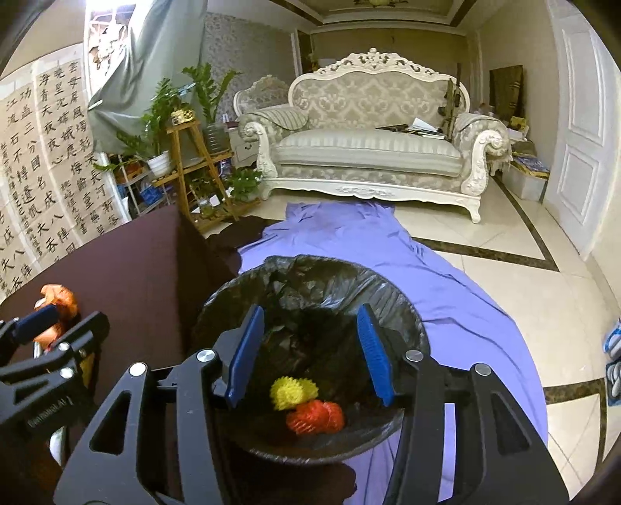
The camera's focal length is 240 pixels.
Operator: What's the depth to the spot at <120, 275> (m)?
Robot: ~0.25 m.
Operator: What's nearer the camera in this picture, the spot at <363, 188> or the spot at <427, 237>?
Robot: The spot at <427, 237>.
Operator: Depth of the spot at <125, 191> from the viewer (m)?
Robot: ~1.16 m.
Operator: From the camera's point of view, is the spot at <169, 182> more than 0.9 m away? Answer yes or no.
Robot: Yes.
